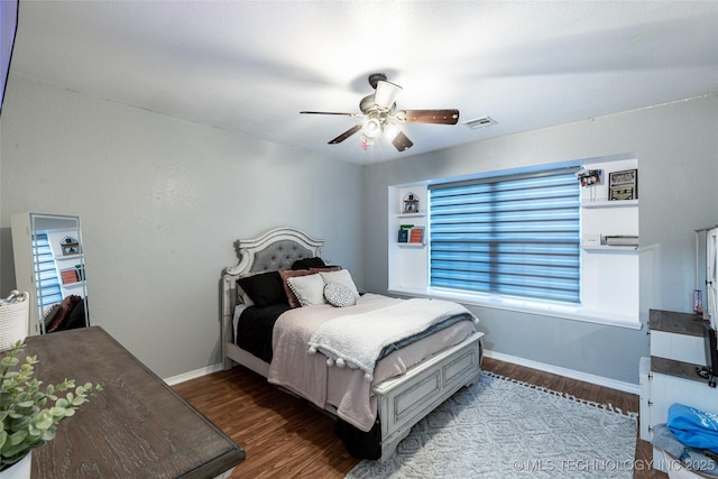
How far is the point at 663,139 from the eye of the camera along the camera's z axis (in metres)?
2.56

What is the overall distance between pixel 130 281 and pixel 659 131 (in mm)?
4575

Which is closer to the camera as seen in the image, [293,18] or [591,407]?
[293,18]

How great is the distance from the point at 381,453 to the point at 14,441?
1.83m

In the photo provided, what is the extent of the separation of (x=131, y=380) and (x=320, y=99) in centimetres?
216

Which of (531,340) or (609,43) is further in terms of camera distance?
(531,340)

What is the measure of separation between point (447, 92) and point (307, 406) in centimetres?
270

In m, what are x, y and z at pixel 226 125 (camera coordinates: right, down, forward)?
(-1.30, -1.12, 3.05)

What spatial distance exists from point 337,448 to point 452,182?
129 inches

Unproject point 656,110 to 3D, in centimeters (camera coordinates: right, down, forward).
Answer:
(247, -107, 258)

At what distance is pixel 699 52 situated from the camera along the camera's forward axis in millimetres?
1839

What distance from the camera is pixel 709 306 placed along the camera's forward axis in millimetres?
2166

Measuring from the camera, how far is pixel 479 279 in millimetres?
3963

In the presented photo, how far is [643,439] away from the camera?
6.88 feet

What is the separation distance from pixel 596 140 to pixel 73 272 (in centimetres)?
441

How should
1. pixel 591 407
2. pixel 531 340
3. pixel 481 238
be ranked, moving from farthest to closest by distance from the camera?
pixel 481 238
pixel 531 340
pixel 591 407

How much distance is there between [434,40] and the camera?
1.73m

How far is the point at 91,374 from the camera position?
1.08 meters

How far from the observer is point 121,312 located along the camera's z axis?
2.58 metres

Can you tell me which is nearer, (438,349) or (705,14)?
(705,14)

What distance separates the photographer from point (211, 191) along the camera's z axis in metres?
3.10

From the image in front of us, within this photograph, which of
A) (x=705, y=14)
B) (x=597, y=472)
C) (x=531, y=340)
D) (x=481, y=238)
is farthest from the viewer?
(x=481, y=238)

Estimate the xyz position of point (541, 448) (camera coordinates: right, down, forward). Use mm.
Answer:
(1188, 1360, 2033)
